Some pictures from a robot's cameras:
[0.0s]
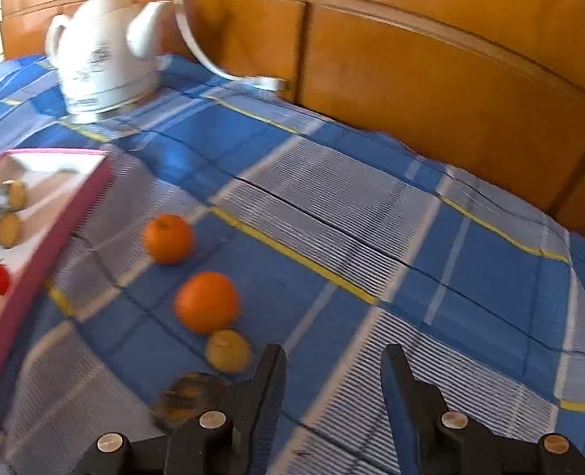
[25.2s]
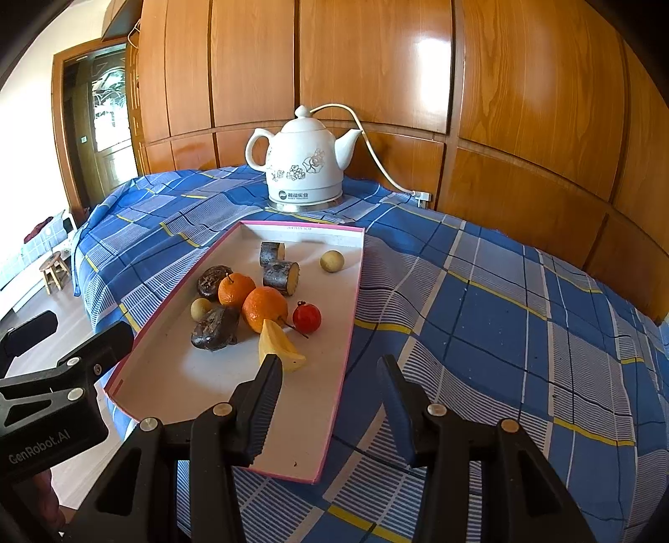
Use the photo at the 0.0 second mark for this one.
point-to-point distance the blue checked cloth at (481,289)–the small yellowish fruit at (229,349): 8.5 inches.
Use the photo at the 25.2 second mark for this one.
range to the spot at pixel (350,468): 5.6 inches.
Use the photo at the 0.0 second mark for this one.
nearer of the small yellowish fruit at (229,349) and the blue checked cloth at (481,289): The small yellowish fruit.
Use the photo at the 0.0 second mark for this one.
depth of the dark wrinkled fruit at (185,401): 6.7 inches.
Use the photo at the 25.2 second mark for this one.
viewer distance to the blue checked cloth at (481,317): 10.3 inches.
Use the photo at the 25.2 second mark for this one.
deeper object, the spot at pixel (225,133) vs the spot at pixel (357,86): The spot at pixel (225,133).
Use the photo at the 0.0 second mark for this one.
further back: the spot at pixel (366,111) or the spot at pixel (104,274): The spot at pixel (366,111).
